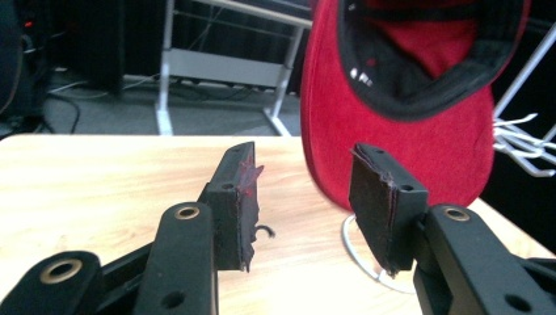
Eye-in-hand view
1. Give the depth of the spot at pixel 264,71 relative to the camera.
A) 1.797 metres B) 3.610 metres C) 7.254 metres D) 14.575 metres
A
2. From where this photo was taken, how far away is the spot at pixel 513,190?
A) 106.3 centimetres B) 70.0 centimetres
A
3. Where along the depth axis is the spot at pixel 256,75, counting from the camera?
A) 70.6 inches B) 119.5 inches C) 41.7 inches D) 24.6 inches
A
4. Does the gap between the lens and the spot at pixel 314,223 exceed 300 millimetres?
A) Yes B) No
A
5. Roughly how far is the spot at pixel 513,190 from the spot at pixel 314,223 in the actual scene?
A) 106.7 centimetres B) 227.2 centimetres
A
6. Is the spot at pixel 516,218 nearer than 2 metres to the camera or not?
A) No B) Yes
B
